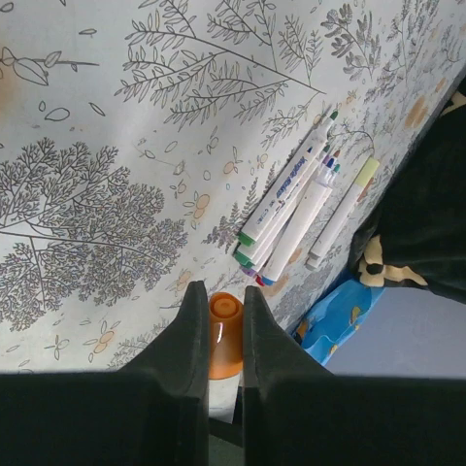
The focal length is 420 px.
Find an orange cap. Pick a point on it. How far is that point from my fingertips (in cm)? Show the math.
Where the fingertips would meet: pixel (230, 290), depth ≈ 14.9 cm
Orange cap: pixel (223, 305), depth ≈ 12.3 cm
Ahead = object depth - fingertip depth = 12.3 - 14.9 = -2.6 cm
Right of the fingertips ≈ -0.1 cm
Down from the fingertips ≈ 0.1 cm
Distance = √(ahead² + right² + down²) = √((-2.6)² + (-0.1)² + 0.1²) = 2.6 cm
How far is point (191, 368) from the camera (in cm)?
7.7
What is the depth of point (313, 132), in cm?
28.7
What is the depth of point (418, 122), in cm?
50.3
